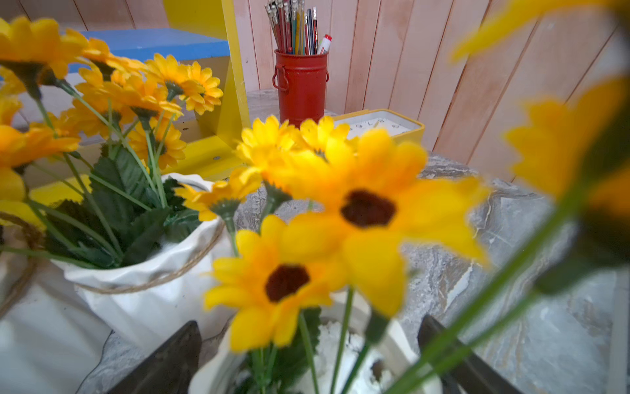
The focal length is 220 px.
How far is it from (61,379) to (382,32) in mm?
591

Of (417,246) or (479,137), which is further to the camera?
(479,137)

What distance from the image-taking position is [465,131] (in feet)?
1.302

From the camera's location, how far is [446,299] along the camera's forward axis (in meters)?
0.177

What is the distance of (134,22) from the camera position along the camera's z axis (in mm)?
416

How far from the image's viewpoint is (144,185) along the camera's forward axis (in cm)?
13.3

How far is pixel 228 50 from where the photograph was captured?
22.5 cm

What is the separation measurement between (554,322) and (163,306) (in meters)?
0.269

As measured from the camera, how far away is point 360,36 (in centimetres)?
47.5

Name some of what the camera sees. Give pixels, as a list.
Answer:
- pot (391, 338)

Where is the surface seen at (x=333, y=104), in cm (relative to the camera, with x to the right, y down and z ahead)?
(6.4, -24.6, 59.5)

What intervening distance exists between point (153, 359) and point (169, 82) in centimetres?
15.3

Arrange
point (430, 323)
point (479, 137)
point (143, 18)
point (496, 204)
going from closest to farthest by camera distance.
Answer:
point (430, 323), point (496, 204), point (479, 137), point (143, 18)

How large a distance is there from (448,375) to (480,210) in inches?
9.38

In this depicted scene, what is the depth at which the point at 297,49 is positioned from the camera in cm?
34.7

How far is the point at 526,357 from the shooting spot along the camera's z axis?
0.488 ft

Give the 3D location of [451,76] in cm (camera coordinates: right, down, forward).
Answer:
(24.7, -20.5, 38.4)

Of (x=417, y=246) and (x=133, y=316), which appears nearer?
(x=133, y=316)
